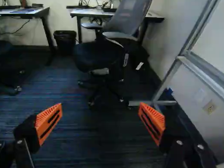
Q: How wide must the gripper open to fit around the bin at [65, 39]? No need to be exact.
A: 0.3 m
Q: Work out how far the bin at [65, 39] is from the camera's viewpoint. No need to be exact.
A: 1.7 m
